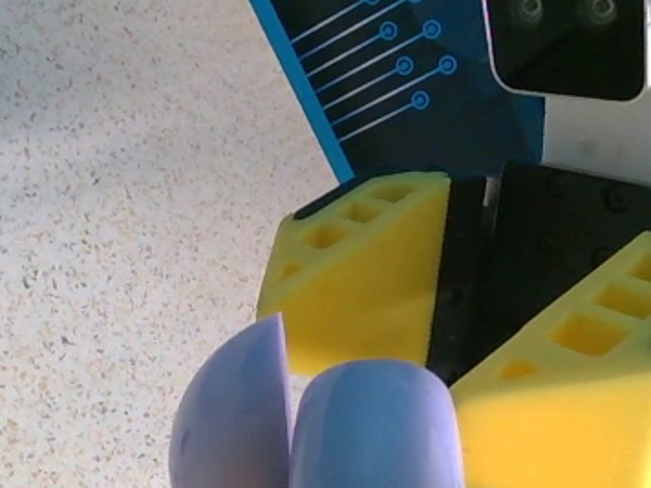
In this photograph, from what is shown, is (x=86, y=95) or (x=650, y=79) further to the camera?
(x=86, y=95)

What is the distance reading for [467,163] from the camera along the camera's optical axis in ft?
2.344

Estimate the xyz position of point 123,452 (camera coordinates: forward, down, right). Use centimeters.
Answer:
(34.5, 10.1, -9.8)

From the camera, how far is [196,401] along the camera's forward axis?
0.099 m

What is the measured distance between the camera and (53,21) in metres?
0.428

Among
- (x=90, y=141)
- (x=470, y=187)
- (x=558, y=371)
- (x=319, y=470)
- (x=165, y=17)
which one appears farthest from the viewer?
(x=165, y=17)

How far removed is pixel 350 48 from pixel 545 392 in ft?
2.158

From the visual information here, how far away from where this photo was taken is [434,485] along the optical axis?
7.2 cm

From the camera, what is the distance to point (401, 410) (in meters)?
0.078

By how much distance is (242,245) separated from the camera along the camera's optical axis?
504 mm

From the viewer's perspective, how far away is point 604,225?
6.59 inches

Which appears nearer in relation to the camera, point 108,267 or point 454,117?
point 108,267

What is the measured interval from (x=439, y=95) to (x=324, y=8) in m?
0.145

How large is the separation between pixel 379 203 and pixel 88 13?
1.165 feet

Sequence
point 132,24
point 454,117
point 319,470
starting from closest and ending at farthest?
point 319,470 → point 132,24 → point 454,117

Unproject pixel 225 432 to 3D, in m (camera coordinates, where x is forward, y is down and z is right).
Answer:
(0.092, 0.024, -0.013)

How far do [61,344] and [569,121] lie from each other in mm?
259

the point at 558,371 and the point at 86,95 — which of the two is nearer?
the point at 558,371

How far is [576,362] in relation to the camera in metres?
0.109

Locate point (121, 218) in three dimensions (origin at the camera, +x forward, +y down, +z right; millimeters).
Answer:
(411, -14, -115)

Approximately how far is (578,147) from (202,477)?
0.127 meters

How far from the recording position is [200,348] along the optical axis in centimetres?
42.3

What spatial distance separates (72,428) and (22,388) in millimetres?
30
